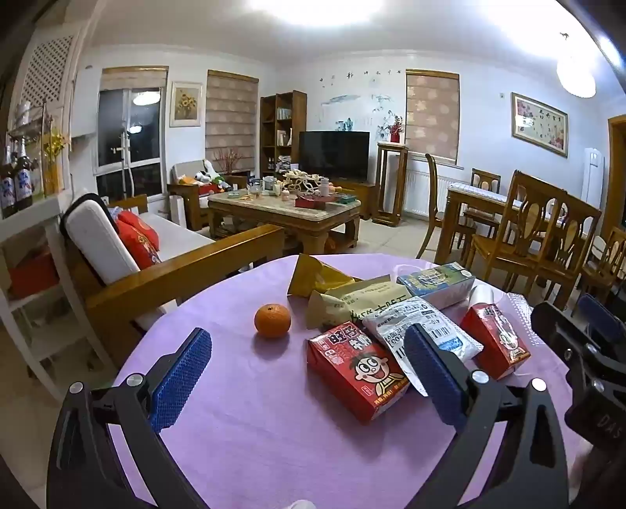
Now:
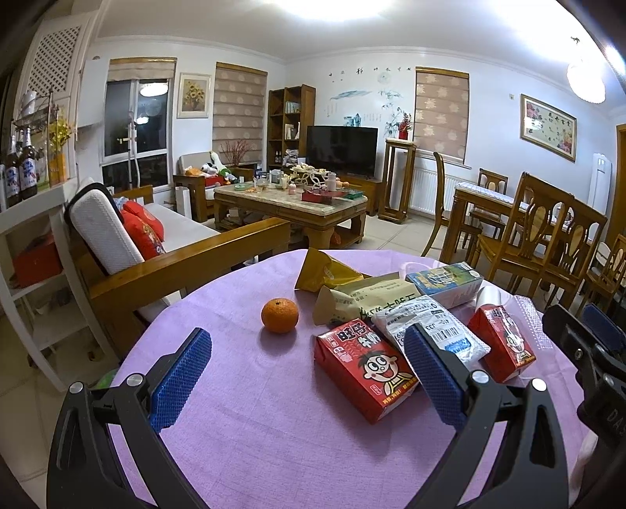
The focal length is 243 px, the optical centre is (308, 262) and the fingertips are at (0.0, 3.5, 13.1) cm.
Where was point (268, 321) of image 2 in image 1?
[260, 327]
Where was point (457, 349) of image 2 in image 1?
[446, 349]
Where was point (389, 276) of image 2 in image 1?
[380, 279]
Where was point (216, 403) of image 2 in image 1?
[209, 407]
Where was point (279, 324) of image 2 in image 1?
[272, 329]
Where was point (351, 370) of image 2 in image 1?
[342, 372]
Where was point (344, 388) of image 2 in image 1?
[335, 390]
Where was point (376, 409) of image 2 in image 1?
[368, 410]
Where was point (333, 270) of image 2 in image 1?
[324, 274]
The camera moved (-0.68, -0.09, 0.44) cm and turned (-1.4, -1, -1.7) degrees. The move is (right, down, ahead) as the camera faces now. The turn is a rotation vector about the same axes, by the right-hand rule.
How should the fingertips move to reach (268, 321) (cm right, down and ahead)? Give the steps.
Same point in image 1: (260, 327)
Lens distortion: small
Without the rotation = (260, 327) rotated by (1.4, 1, 1.7) degrees = (263, 319)
Disparity in x = 263 - 268 = -5 px, too small to triangulate
Depth by eye: about 23.9 cm
Right of the camera: about -4.1 cm
Down from the camera: about 6.0 cm
From the fingertips = (right, down, depth) - fingertips = (-4.1, 6.0, 23.9) - (0.0, 3.5, 13.1) = (-4.1, 2.5, 10.8) cm
Would closing now pinch that exact spot? no
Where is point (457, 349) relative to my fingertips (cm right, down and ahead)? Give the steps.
Same point in image 1: (446, 349)
Lens distortion: too large to triangulate
Depth by eye: about 15.9 cm
Right of the camera: about 11.9 cm
Down from the camera: about 7.0 cm
From the fingertips = (right, down, depth) - fingertips = (11.9, 7.0, 15.9) - (0.0, 3.5, 13.1) = (11.9, 3.5, 2.8) cm
Would closing now pinch that exact spot? no
